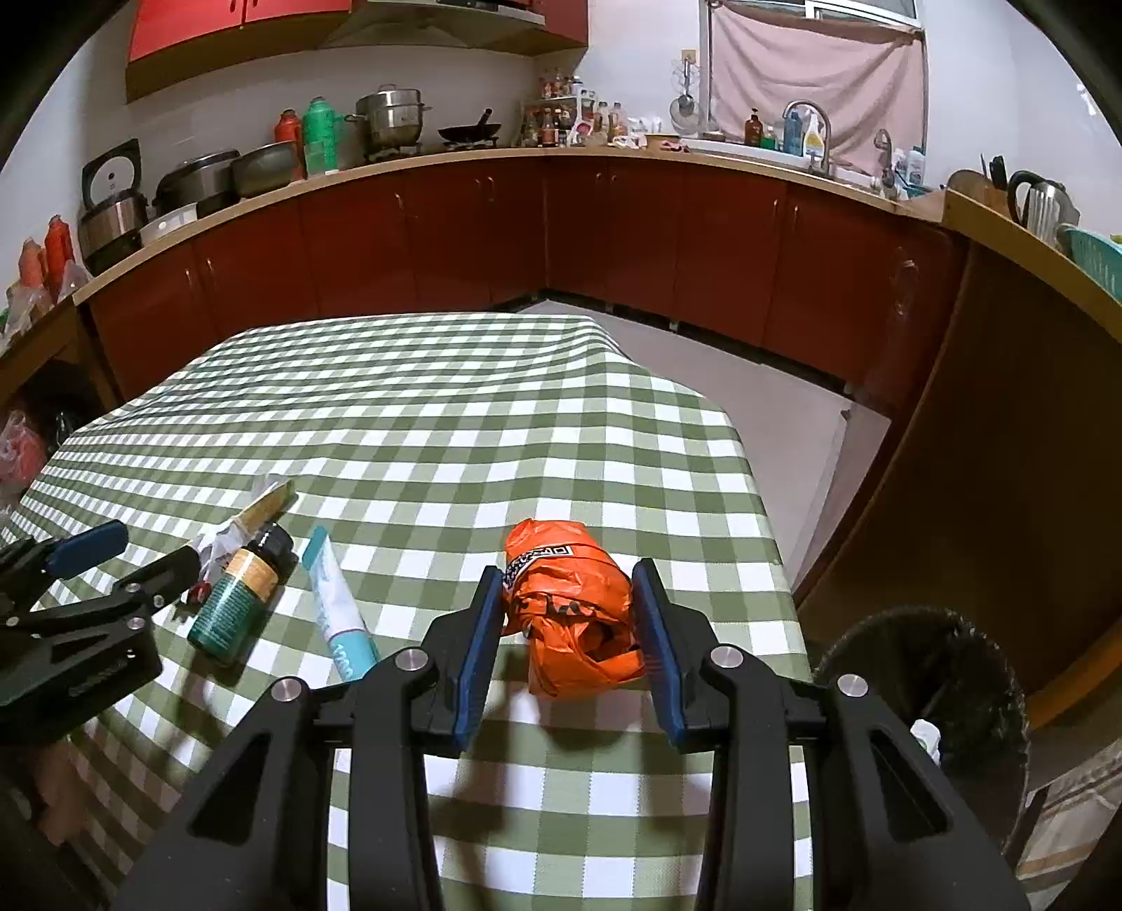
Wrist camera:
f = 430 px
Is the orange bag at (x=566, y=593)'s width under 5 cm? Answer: Yes.
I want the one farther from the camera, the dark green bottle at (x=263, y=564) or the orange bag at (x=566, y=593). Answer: dark green bottle
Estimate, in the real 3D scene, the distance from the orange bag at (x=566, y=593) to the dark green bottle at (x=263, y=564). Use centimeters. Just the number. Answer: 13.9
